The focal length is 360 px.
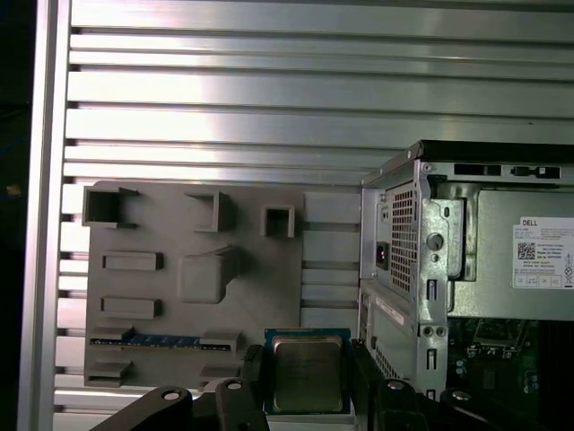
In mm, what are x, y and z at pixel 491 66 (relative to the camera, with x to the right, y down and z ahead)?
(215, -161, 370)

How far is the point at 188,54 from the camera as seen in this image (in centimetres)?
37.3

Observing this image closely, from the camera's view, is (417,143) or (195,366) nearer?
(417,143)

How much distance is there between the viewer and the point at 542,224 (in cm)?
20.8

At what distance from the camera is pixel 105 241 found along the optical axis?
1.191 ft

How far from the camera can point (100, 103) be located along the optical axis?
0.375 metres

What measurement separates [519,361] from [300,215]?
0.261 m

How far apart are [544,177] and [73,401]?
1.501ft

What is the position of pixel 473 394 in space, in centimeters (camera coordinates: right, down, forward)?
(5.5, 5.2, 10.5)

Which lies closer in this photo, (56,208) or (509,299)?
(509,299)

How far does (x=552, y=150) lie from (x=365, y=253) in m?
0.189

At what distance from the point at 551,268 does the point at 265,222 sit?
21.3 cm

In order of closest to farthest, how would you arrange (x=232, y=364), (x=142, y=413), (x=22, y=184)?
(x=142, y=413) → (x=232, y=364) → (x=22, y=184)

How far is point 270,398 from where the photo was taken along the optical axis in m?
0.146

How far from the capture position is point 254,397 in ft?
0.330

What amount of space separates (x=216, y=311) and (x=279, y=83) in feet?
0.801

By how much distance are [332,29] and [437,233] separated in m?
0.275

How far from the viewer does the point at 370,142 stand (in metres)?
0.370

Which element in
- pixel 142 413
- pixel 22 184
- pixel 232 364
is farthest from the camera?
pixel 22 184

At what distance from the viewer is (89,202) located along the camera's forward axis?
32.8 cm

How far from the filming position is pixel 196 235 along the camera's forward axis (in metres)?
0.362

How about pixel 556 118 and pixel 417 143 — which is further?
pixel 556 118

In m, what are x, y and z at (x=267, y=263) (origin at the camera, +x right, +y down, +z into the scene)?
(-0.020, 0.045, 0.362)
